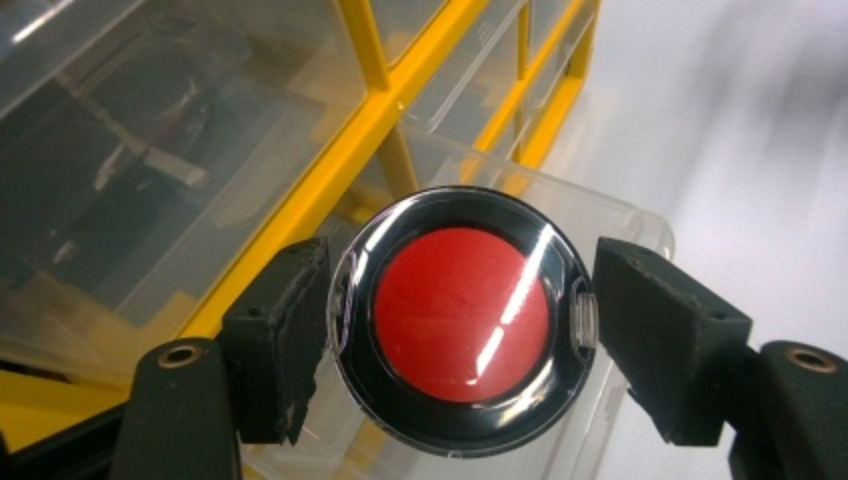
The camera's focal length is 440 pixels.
(1) Give me the width of the round red-centered disc near (x=461, y=317), please.
(A) 17 millimetres
(B) 33 millimetres
(C) 130 millimetres
(D) 66 millimetres
Solution: B
(2) From where this photo was taken, how far away is the round red-centered disc near (x=461, y=317)?
(A) 81 millimetres
(B) 51 millimetres
Solution: A
